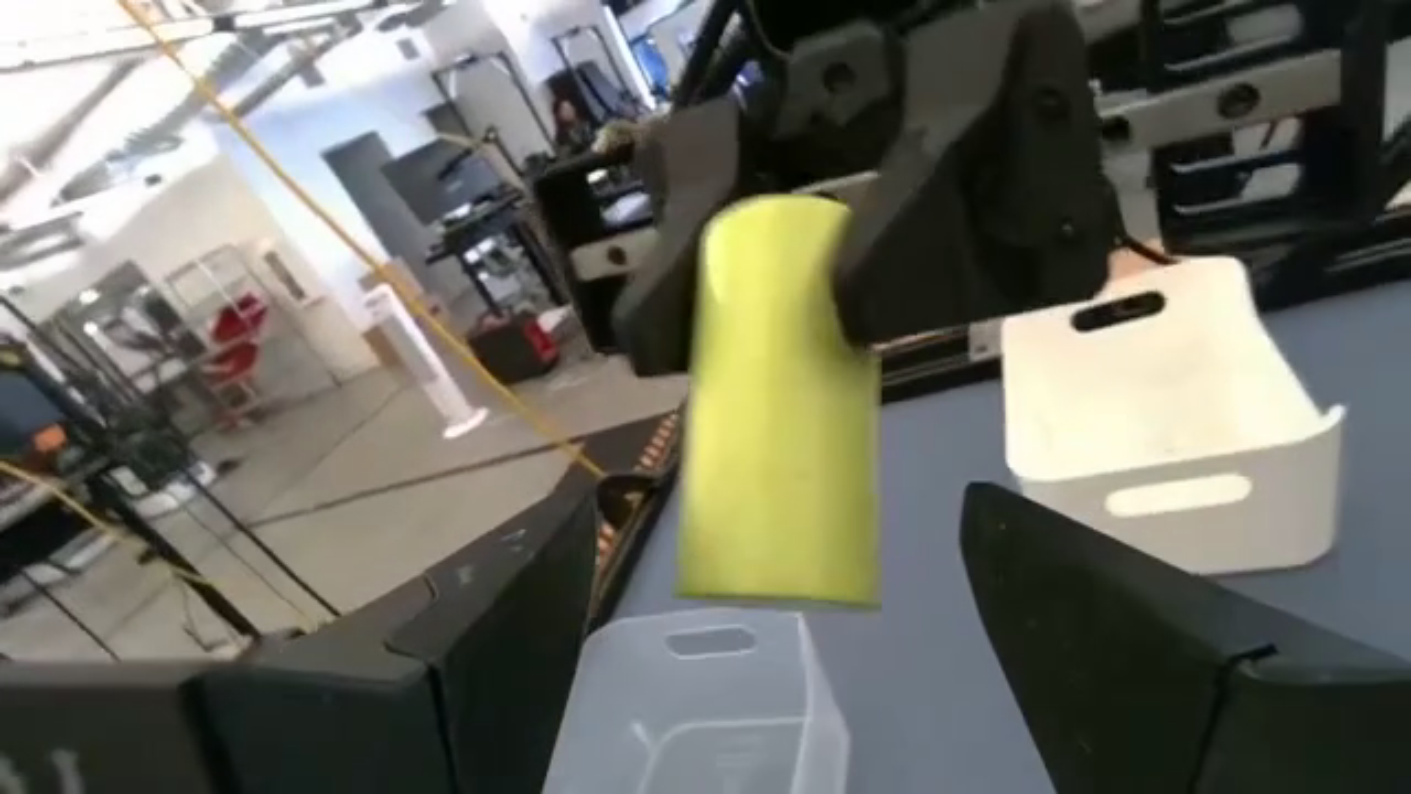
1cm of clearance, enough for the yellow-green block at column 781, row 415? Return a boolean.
False
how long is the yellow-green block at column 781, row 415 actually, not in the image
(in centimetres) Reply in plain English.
That's around 5.7cm.
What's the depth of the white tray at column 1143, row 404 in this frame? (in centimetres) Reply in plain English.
Roughly 45.9cm from the viewpoint.
